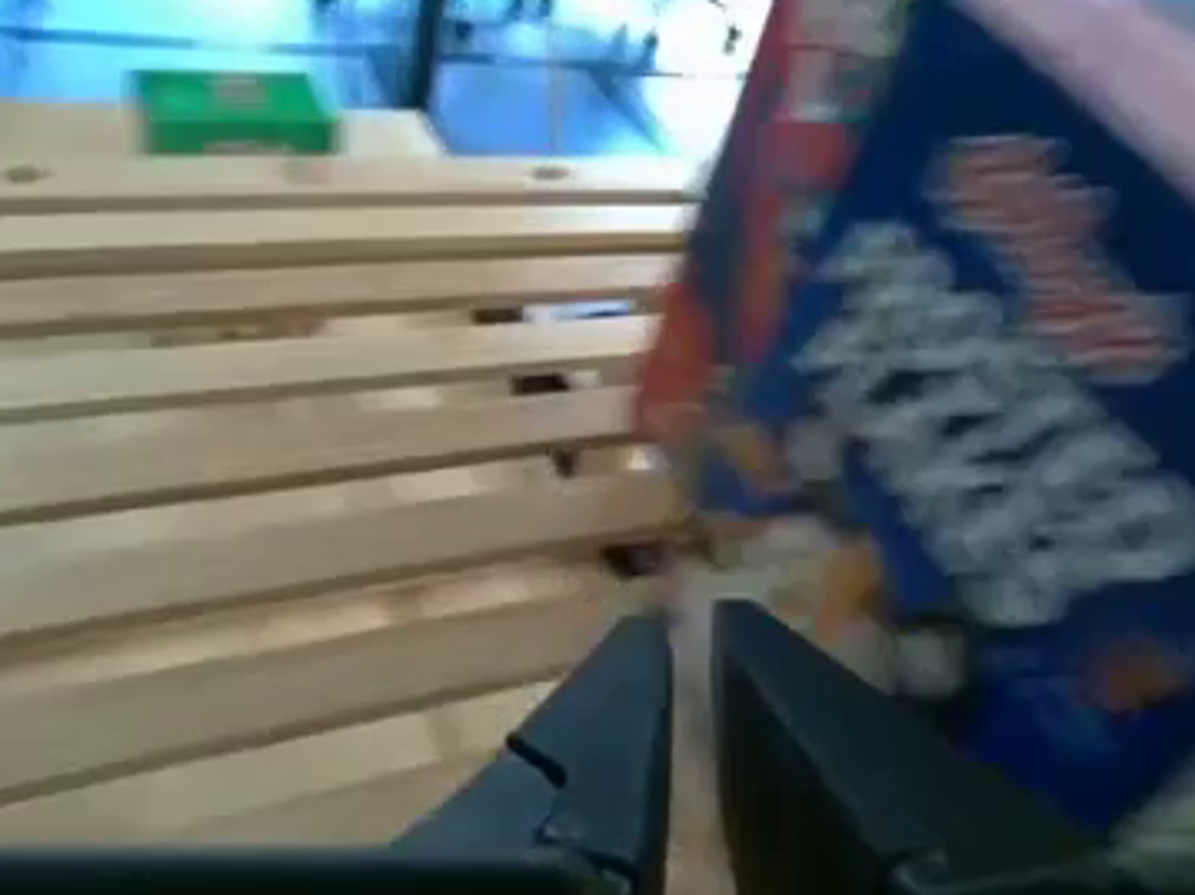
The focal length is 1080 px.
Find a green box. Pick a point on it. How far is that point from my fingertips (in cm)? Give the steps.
Where the fingertips would meet: at (701, 641), depth ≈ 10.9 cm
Green box: at (211, 111), depth ≈ 41.4 cm
Forward = object depth - fingertip depth = 41.4 - 10.9 = 30.5 cm
Right of the fingertips ≈ -15.9 cm
Down from the fingertips ≈ -15.2 cm
Straight-line distance = √(forward² + right² + down²) = √(30.5² + (-15.9)² + (-15.2)²) = 37.6 cm
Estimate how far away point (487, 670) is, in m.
0.181
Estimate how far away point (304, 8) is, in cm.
301.7
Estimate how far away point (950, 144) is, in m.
0.132
